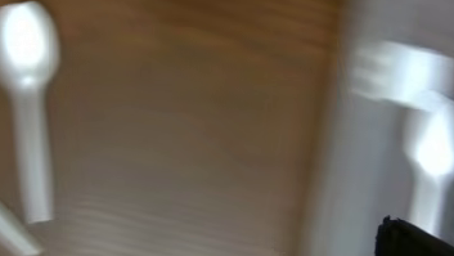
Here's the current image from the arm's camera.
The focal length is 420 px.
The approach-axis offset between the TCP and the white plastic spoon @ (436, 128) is 21.4 cm.
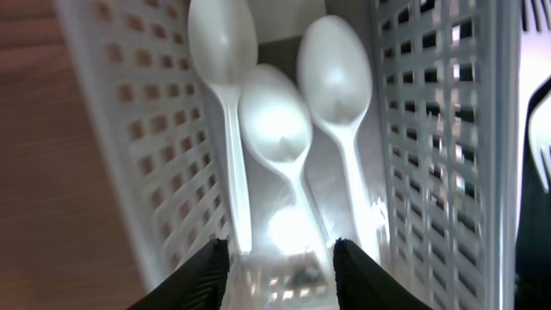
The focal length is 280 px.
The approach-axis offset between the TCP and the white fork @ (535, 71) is 9.0 cm.
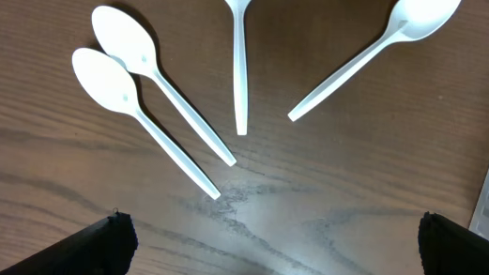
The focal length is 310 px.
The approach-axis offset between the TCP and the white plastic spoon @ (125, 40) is 18.4 cm.
